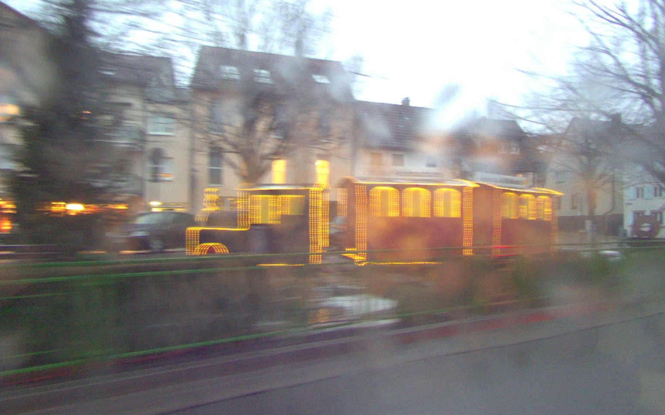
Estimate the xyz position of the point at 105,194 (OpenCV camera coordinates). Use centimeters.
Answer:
(-640, -36, 1169)

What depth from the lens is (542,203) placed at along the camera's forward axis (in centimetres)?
1313

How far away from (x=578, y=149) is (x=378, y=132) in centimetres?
1719

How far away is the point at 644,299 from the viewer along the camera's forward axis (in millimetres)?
7968

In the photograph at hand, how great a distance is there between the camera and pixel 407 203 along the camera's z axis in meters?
10.6

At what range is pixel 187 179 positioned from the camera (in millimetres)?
24759

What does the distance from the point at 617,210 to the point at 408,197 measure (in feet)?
127

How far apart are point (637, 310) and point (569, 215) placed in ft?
154

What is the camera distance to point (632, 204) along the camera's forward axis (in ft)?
131

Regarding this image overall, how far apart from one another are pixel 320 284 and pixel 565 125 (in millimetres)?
8538

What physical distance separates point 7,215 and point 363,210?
31.6ft

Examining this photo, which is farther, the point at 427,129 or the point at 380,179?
the point at 427,129

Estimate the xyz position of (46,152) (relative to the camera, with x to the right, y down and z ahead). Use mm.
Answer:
(-6972, -1299, 10055)

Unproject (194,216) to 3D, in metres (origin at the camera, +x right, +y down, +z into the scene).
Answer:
(-8.14, 0.49, 24.77)

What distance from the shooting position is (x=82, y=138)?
10861mm

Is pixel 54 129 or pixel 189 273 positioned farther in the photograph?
pixel 54 129

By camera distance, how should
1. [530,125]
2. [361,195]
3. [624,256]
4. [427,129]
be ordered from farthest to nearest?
[427,129], [530,125], [361,195], [624,256]

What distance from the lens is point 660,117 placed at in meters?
11.8

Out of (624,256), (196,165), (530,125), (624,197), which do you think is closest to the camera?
(624,256)

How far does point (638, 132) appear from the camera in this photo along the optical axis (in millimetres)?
11492

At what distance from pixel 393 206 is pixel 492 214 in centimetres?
312

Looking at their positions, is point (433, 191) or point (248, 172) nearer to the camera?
point (433, 191)

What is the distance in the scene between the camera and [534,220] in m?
12.8
